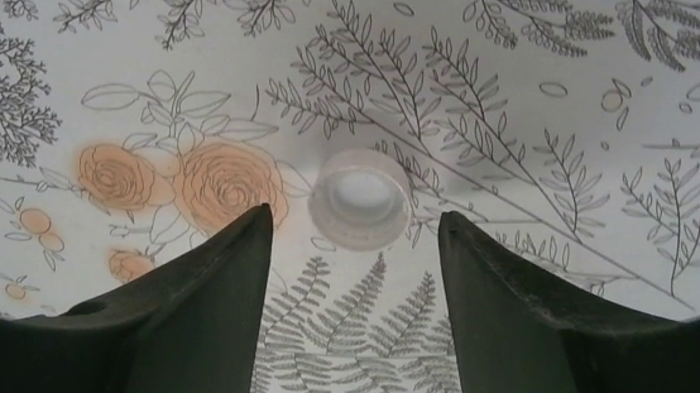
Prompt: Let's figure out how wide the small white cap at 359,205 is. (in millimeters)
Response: Something like 31 millimeters.

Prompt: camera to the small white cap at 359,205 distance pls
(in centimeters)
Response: The depth is 15.8 centimeters.

